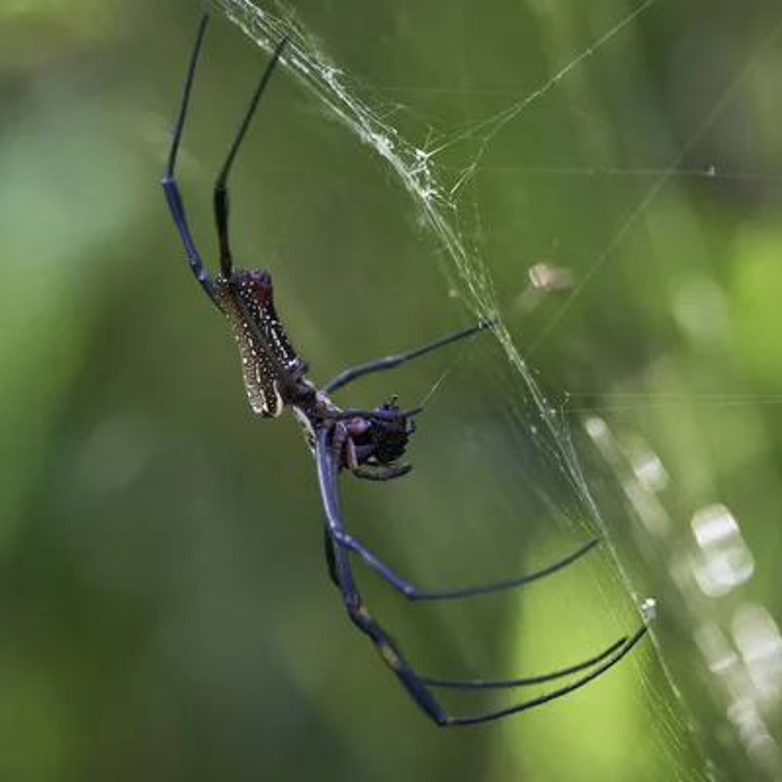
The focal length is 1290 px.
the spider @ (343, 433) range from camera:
182 millimetres.
